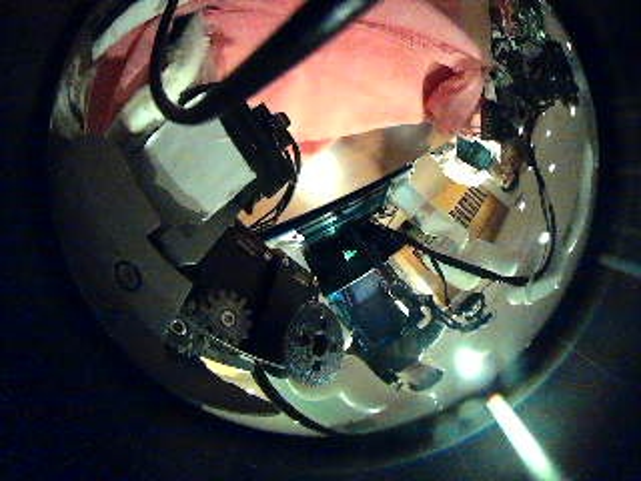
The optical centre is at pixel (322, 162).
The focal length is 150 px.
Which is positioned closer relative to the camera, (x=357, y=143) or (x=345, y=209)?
(x=357, y=143)

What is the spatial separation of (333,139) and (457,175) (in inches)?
50.45

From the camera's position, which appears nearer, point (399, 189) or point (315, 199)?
point (315, 199)

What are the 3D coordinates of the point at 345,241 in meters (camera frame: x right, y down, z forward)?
(0.090, 0.315, 0.557)

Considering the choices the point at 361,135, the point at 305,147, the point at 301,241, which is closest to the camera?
the point at 305,147

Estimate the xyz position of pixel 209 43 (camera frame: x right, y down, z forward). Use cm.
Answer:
(-8.4, -8.9, 7.5)

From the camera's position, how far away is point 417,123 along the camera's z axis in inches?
11.11

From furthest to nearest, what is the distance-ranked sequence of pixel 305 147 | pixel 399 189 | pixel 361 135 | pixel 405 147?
1. pixel 399 189
2. pixel 405 147
3. pixel 361 135
4. pixel 305 147

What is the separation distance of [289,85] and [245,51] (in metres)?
0.049

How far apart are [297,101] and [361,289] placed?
99.1 centimetres

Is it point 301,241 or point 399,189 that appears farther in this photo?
point 399,189

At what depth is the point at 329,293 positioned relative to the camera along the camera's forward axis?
0.371m

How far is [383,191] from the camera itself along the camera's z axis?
50.1 cm

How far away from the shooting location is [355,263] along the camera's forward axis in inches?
18.32

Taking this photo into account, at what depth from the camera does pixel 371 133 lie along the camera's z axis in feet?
0.770

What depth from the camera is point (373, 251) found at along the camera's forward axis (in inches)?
16.98

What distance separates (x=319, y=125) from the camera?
171 millimetres

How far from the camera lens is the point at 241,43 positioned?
8.8 centimetres

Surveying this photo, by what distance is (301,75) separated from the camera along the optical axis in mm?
128

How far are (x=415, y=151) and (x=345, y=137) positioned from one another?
0.808 ft

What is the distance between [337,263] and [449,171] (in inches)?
43.42

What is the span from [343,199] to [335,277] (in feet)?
0.912

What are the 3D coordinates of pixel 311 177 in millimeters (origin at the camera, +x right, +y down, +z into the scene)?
(-17, 22, 225)
